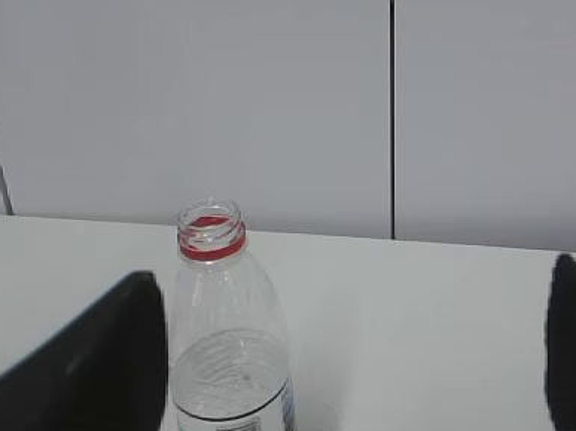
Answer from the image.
distance from camera to the surface at (472, 89)? Answer: Around 63.2 centimeters
distance camera the surface at (146, 333) Answer: Around 11.5 centimeters
What's the spatial distance between the surface at (331, 280) and the surface at (146, 333)? Answer: Around 55.8 centimeters
